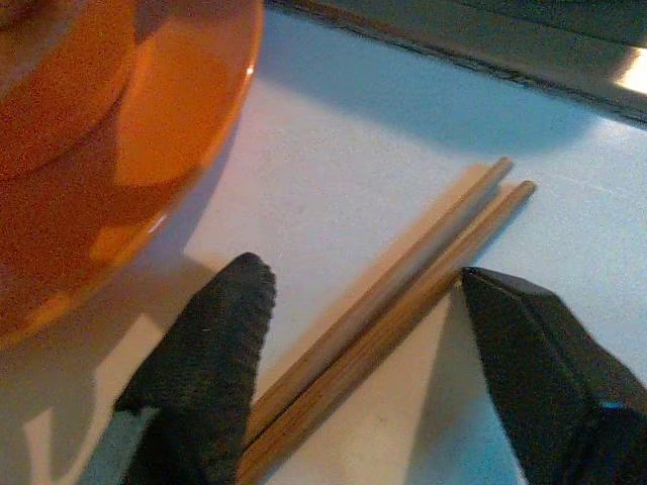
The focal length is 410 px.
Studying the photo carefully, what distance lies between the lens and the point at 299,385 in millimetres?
103

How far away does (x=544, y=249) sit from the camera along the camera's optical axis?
0.349ft

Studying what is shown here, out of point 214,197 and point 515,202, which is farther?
point 214,197

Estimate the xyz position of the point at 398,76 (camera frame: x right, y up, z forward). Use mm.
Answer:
(24, 56, 136)

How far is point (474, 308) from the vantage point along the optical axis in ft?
0.312

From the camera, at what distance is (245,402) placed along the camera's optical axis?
7.9 cm

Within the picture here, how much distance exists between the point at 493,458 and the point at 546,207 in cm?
6.4

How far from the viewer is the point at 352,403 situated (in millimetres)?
102

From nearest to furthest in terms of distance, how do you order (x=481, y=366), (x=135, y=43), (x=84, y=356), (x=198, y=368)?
(x=198, y=368) → (x=481, y=366) → (x=84, y=356) → (x=135, y=43)

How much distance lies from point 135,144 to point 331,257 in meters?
0.079

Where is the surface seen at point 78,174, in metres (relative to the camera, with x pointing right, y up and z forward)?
(-0.083, 0.024, 0.136)

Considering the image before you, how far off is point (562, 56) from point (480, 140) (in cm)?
3.9

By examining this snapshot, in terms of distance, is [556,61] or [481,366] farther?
[556,61]

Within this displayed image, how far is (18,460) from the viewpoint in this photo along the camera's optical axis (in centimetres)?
11.6

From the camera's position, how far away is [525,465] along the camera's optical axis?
0.241 ft

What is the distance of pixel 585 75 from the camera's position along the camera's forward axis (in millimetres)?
121

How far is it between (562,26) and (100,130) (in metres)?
0.158

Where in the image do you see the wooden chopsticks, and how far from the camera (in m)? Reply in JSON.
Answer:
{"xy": [395, 304], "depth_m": 0.108}
